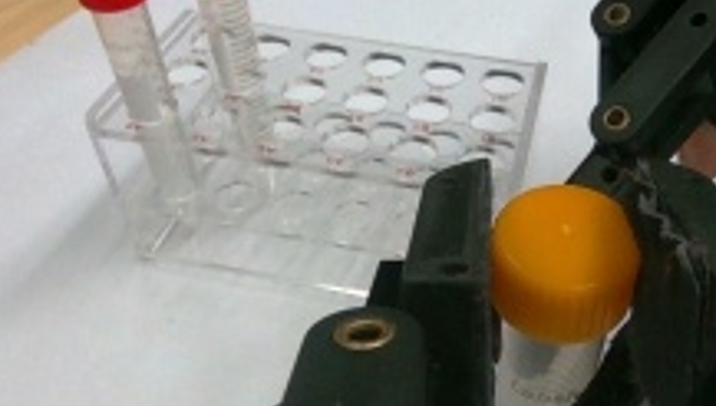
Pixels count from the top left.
[request] camera to the spot at pixel (150, 269) distance pls
Answer in cm. No need to be exact.
[reply] About 31 cm.
[request] camera to the spot at pixel (87, 295) distance pls
Answer in cm. No need to be exact.
[reply] About 31 cm.
[request] camera to the spot at pixel (34, 298) distance pls
Answer in cm. No need to be exact.
[reply] About 31 cm.
[request] camera to the orange cap seen at (562, 259) distance pls
Answer in cm. No need to be exact.
[reply] About 8 cm.
